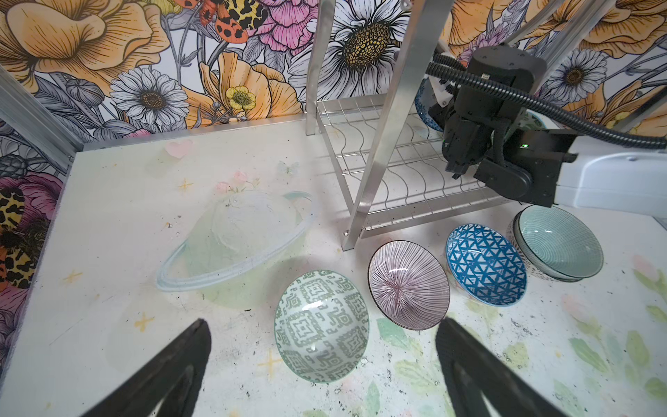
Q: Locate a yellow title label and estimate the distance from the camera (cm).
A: I don't see any yellow title label in this image.
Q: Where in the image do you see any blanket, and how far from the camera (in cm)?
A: I can't spot any blanket.
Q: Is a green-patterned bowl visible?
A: Yes
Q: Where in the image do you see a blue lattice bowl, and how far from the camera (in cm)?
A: (485,263), 38 centimeters
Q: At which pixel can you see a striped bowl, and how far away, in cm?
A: (407,285), 36 centimeters
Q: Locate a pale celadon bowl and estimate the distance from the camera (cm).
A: (559,245), 38 centimeters
